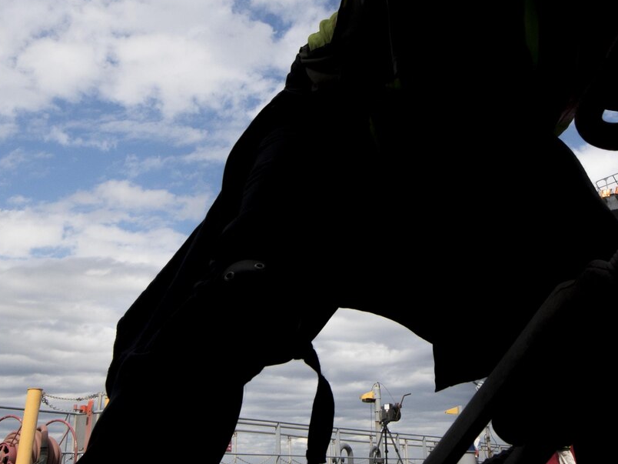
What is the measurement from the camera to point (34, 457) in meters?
9.89

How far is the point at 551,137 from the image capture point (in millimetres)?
1472

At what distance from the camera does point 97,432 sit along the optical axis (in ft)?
3.80

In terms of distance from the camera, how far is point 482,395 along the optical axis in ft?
2.65

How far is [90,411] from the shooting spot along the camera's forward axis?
1290 cm

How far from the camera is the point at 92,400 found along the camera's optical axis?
13981 mm

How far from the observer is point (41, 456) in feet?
35.3

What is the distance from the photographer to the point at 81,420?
1167cm

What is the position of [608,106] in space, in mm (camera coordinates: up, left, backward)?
(203, -485, -1096)

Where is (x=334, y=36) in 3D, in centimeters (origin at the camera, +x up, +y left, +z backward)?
(40, -6, -142)

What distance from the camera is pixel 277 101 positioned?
149 cm
